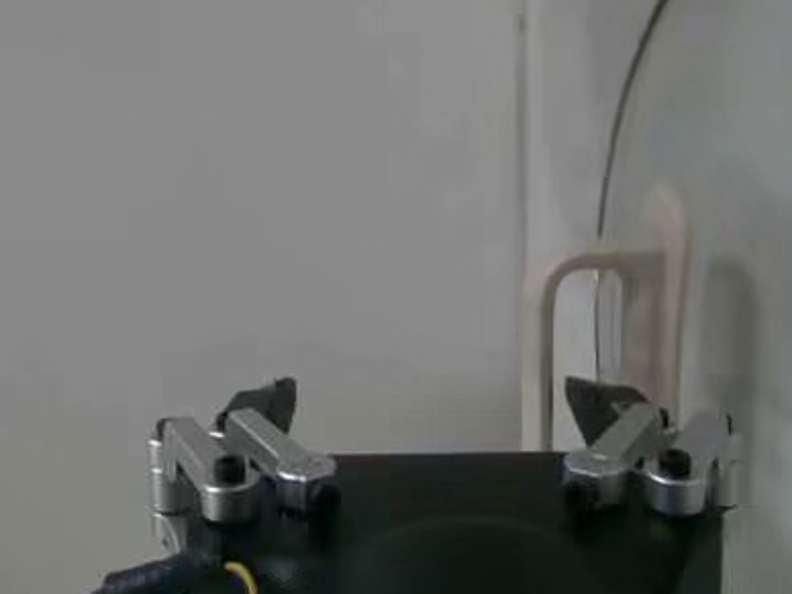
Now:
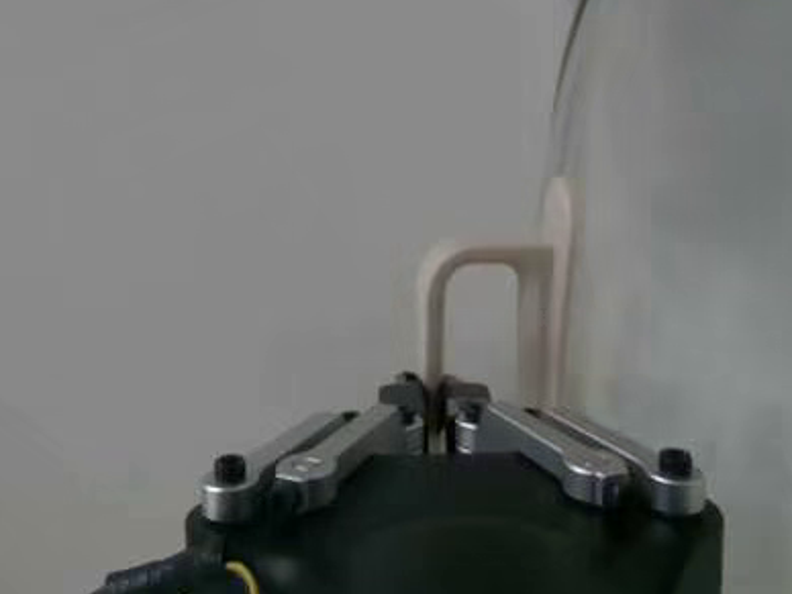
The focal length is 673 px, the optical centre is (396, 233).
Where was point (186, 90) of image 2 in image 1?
[150, 129]
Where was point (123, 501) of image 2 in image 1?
[94, 535]
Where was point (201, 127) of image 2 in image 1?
[164, 164]
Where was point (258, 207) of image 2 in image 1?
[221, 240]
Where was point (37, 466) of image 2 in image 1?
[9, 501]
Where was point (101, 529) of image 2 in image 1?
[72, 564]
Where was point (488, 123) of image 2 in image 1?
[444, 153]
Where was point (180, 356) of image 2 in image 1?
[148, 388]
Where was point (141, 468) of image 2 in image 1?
[112, 501]
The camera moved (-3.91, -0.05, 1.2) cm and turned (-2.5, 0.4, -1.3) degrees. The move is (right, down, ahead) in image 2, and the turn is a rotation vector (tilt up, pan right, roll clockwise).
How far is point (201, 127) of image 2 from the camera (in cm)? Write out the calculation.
In image 1: (164, 164)
Lens distortion: small
With the camera's turn undone = (164, 164) rotated by (2.5, -0.4, 1.3) degrees = (159, 129)
Shift in x = 159 - 201 = -42 px
Pixels from centre = 159 - 396 = -237 px
Depth = (focal length · move right - pixels from centre · move ahead) / shift = (673 · (-3.91) - (-237) · 1.2) / (-42) = (-2631.43 - (-284.4)) / (-42) = -2347.03 / (-42) = 55.9 cm
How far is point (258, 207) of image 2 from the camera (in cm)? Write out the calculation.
In image 1: (221, 240)
Lens distortion: small
With the camera's turn undone = (221, 240) rotated by (2.5, -0.4, 1.3) degrees = (216, 207)
Shift in x = 216 - 258 = -42 px
Pixels from centre = 216 - 396 = -180 px
Depth = (focal length · move right - pixels from centre · move ahead) / shift = (673 · (-3.91) - (-180) · 1.2) / (-42) = (-2631.43 - (-216)) / (-42) = -2415.43 / (-42) = 57.5 cm
